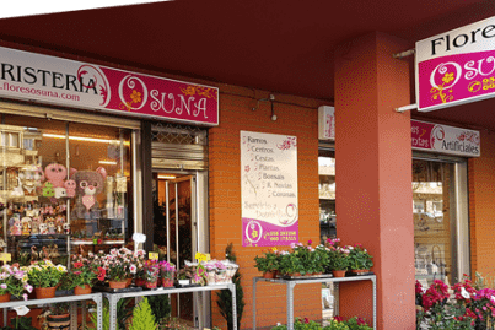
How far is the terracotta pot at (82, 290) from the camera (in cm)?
450.4
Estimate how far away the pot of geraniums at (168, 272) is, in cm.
500.4
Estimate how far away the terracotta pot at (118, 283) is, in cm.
464.1
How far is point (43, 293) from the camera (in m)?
4.28
